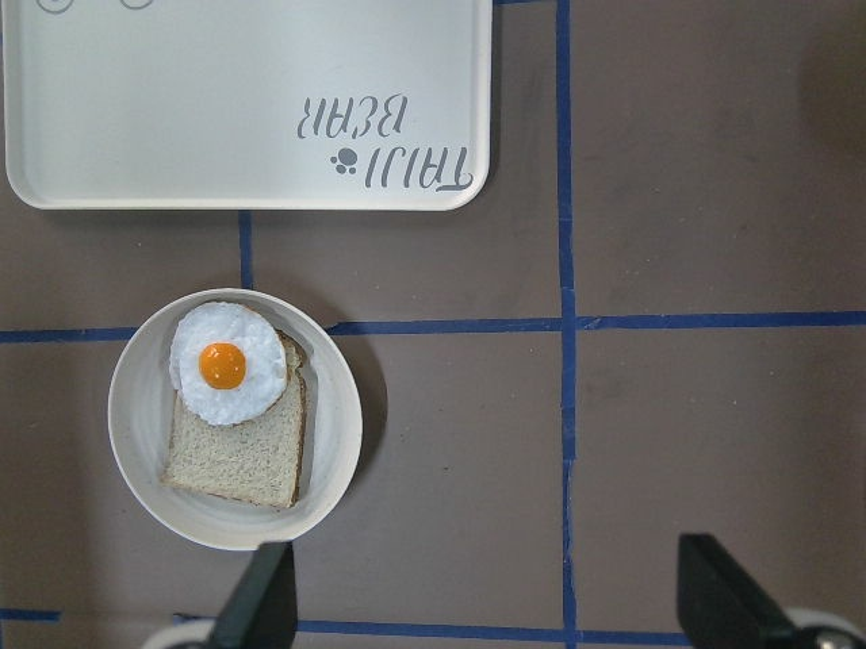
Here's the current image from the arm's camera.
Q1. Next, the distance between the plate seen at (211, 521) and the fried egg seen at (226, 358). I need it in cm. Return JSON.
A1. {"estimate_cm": 13}

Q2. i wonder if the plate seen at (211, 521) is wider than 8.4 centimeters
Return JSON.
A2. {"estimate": true}

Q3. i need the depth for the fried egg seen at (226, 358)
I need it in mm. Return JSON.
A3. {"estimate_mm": 458}

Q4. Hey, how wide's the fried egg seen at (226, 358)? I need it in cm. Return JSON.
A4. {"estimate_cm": 9}

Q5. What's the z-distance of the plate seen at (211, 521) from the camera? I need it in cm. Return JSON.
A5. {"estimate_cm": 48}

